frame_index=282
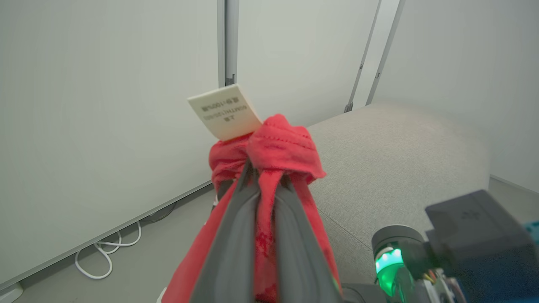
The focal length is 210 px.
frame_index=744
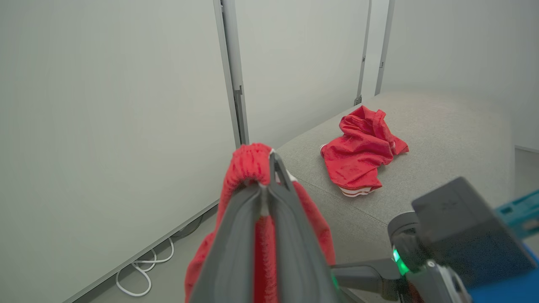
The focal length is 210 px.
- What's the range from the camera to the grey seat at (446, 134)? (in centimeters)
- about 58.5 cm
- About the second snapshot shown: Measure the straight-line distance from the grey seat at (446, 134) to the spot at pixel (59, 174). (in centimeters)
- about 101.4 cm
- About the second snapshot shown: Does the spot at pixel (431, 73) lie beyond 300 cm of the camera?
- no
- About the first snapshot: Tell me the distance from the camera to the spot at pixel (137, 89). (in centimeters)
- about 52.6 cm
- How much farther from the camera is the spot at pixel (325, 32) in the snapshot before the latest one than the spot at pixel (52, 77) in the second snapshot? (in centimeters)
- 58.0 cm
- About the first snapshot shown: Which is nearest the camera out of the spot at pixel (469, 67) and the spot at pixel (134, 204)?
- the spot at pixel (134, 204)
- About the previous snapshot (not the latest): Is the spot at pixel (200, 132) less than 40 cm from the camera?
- no
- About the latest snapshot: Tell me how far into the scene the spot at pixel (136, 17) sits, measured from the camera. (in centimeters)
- about 47.8 cm
